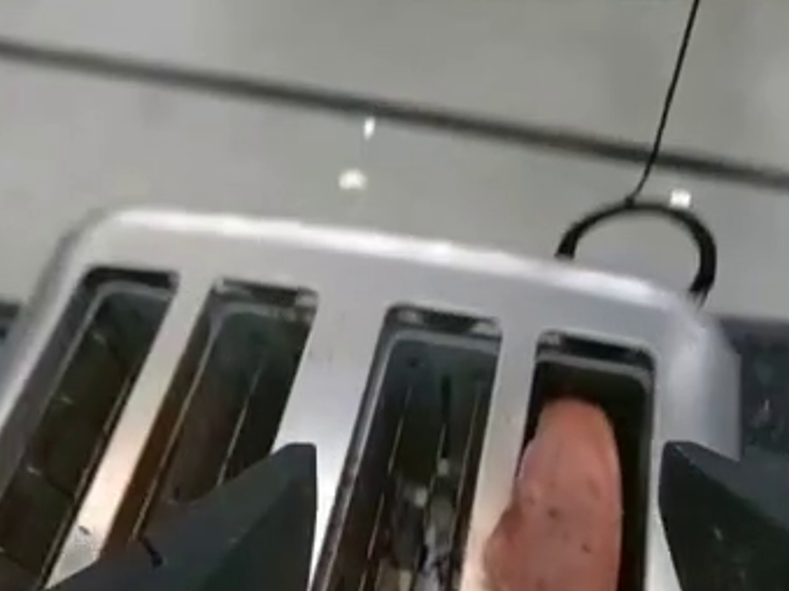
Input: how much the gripper must go left-right, up-down and front-back for touching the bagel near (562,559)?
Output: 2.6 centimeters right, then 6.0 centimeters down, then 5.8 centimeters forward
